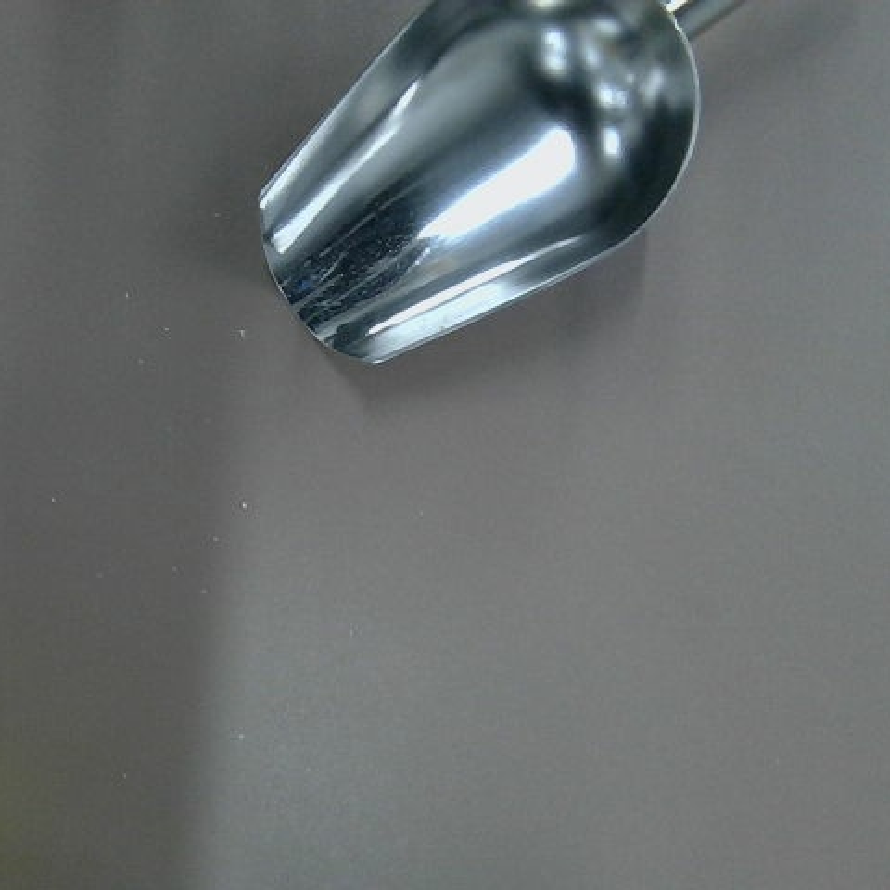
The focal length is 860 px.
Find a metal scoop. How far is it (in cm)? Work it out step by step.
Pixel: (516, 134)
Opposite edges: (391, 43), (612, 246)
Apparent span = √((612 - 391)² + (246 - 43)²) = 300 px
Physical span ≈ 9.7 cm
Depth = focal length × physical span / apparent span = 860 × 9.7 / 300 = 27.8 cm
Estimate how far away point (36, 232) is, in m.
0.311
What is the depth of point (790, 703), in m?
0.316
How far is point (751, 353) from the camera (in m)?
0.309
